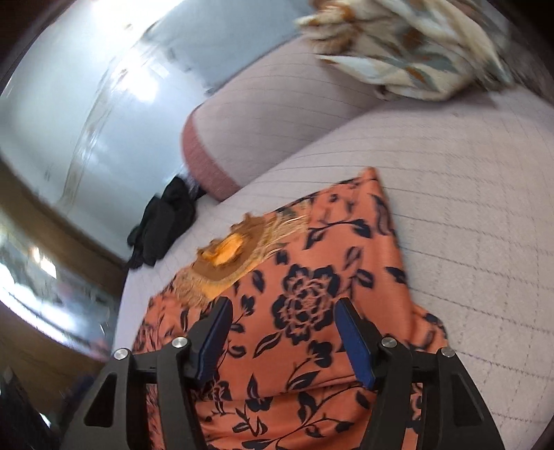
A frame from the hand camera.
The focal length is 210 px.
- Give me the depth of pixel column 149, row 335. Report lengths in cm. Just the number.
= 29.2
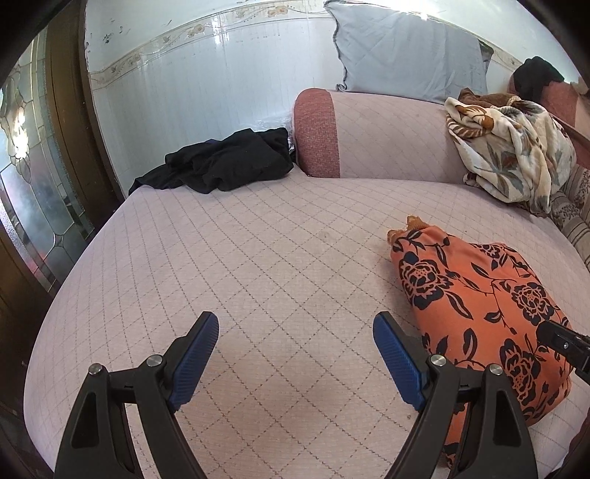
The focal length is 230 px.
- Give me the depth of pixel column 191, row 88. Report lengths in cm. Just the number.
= 60.4
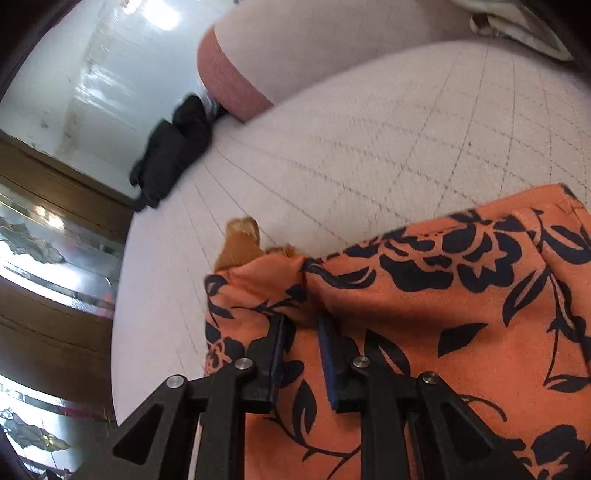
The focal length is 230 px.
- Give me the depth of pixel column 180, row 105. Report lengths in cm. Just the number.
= 33.2
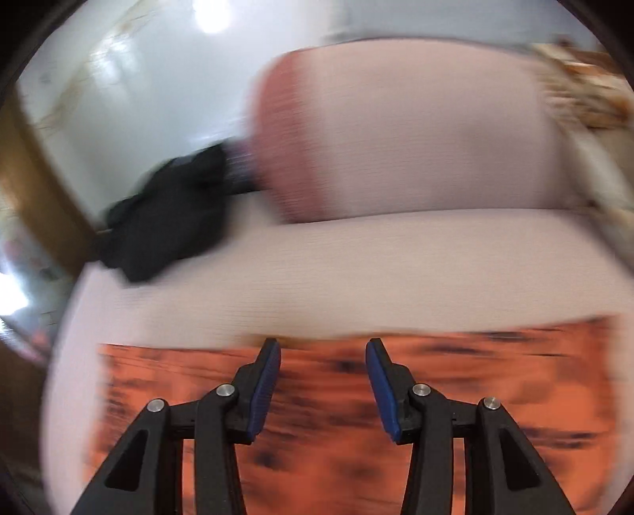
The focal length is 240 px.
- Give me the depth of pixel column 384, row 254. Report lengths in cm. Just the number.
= 23.0
